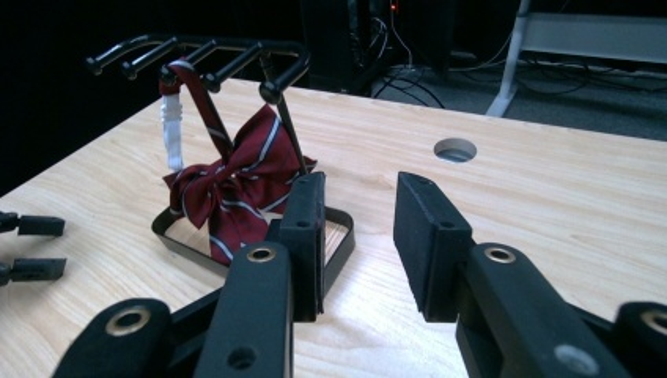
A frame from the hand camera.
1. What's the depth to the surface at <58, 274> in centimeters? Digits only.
35.2
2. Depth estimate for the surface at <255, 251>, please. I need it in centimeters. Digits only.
7.1
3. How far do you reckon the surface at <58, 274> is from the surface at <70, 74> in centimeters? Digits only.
67.3
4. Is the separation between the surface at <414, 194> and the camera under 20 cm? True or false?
True.
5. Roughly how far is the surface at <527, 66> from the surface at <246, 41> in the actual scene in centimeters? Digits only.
199.3
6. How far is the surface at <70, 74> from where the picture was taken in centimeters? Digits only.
80.6
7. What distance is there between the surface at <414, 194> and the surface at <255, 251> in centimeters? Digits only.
4.3
